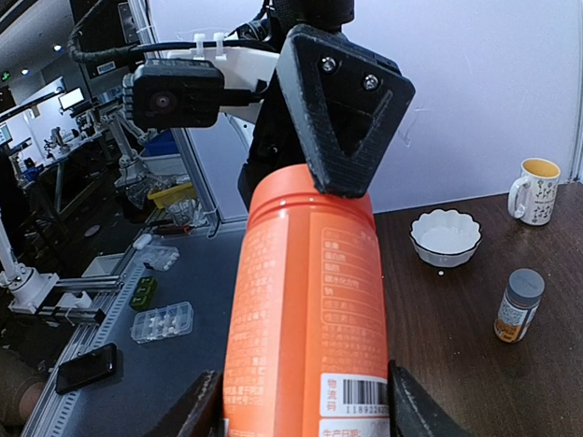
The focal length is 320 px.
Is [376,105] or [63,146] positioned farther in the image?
[63,146]

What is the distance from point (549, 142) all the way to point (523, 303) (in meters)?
0.570

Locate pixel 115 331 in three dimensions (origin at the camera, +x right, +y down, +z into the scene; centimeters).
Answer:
(-37.6, 24.1, 57.5)

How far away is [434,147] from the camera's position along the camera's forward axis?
668 mm

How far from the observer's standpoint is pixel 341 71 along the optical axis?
0.434 feet

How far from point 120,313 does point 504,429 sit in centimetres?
73.9

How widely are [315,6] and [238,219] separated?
0.678 meters

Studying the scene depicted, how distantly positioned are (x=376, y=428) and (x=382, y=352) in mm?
22

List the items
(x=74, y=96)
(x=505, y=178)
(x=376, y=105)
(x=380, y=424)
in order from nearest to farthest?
(x=380, y=424) < (x=376, y=105) < (x=505, y=178) < (x=74, y=96)

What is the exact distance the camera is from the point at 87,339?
56.9cm

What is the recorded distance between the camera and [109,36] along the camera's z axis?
621 millimetres

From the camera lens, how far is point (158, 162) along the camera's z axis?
92.8 cm

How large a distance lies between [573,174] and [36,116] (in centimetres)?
453.8

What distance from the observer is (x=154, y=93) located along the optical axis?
0.473 feet

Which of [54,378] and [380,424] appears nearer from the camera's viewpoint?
[380,424]

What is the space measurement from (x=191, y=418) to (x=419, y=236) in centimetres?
56.6

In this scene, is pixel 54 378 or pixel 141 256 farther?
pixel 141 256

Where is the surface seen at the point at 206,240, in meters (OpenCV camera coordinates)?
(-0.216, 0.056, 0.782)

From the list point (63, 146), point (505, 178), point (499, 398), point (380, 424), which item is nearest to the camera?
point (380, 424)

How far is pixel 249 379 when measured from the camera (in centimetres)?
7.2

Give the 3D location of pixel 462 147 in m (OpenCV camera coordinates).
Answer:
(0.402, -0.168, 0.657)

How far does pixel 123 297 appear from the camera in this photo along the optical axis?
665 mm

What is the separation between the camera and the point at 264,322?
0.259 feet
